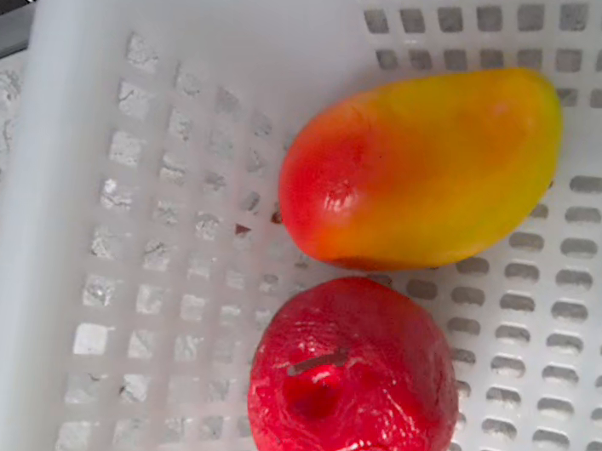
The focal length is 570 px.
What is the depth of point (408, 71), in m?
0.17
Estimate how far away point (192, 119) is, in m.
0.14
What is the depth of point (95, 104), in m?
0.12
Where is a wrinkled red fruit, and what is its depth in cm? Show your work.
Location: (351, 392)
Opposite edges: (255, 354), (449, 440)
Size in pixels = √((449 − 255)² + (440 − 354)²) = 212 px
Real size ≈ 5.6 cm
Distance from the camera = focal length × real size / size in pixels = 570 × 5.6 / 212 = 15.1 cm
